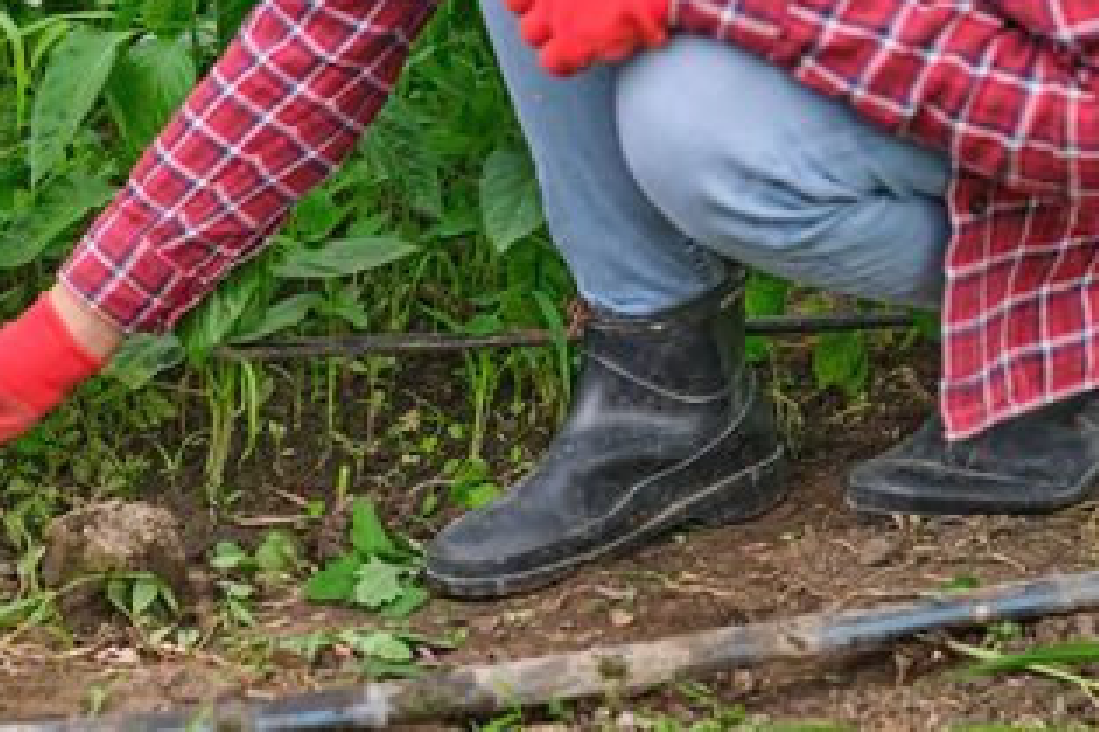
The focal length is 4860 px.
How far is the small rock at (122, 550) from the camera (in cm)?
331.8
